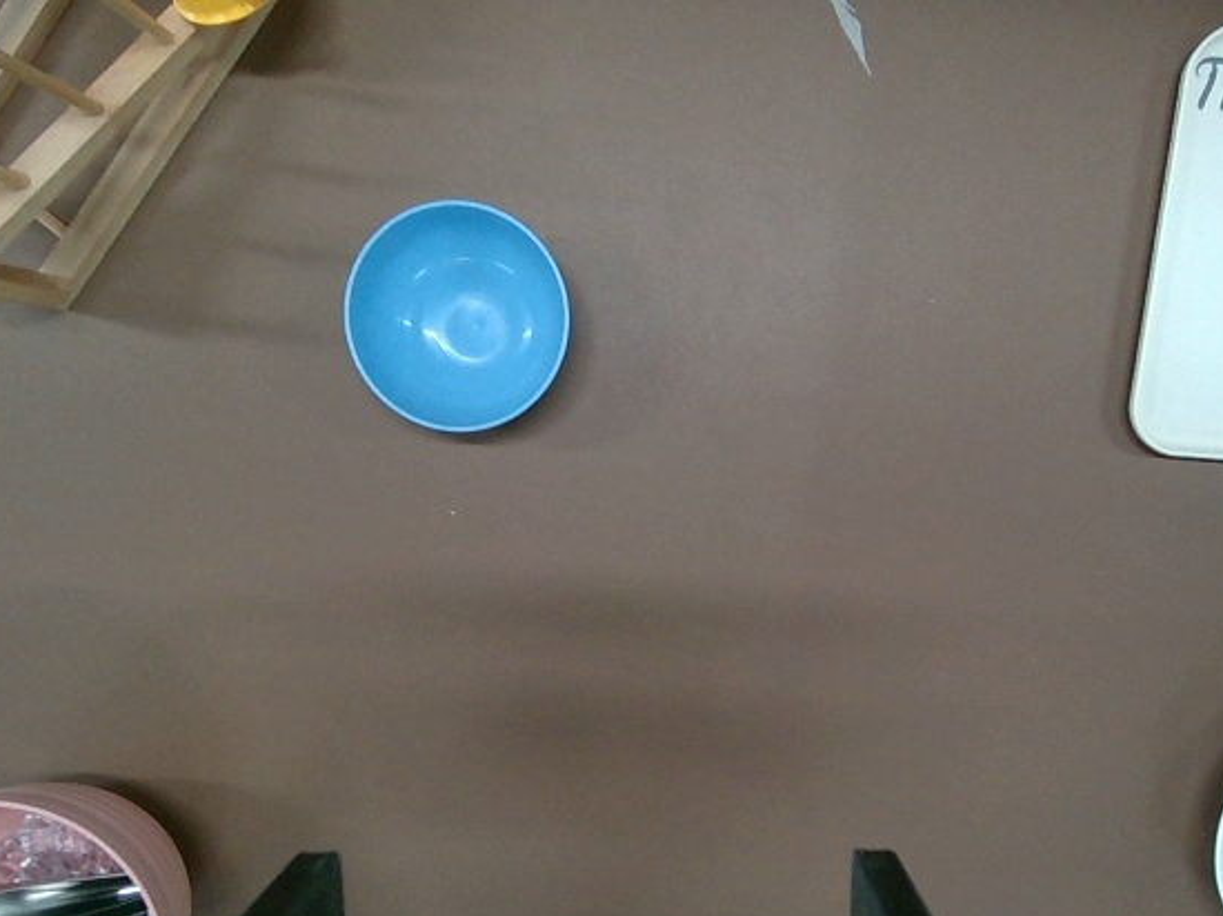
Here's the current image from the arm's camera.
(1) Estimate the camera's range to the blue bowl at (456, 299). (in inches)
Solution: Approximately 21.4 in.
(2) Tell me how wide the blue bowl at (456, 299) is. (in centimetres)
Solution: roughly 13.3 cm
